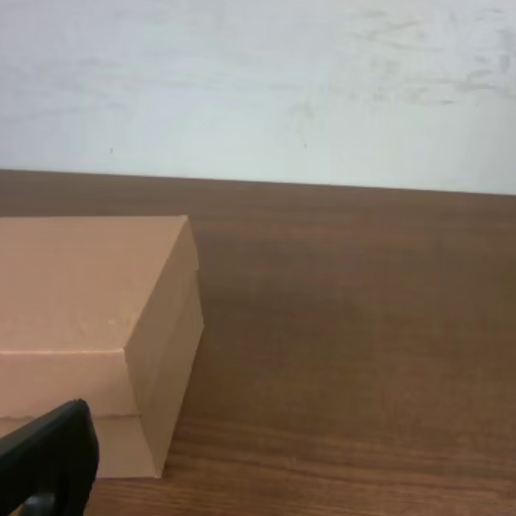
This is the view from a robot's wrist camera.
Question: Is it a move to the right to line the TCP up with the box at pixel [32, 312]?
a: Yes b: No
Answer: b

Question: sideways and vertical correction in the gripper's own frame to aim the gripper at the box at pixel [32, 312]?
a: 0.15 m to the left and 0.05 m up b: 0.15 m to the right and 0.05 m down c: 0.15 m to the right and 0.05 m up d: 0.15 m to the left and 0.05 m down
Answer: d

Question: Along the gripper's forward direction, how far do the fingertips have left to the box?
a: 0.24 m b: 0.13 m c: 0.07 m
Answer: b

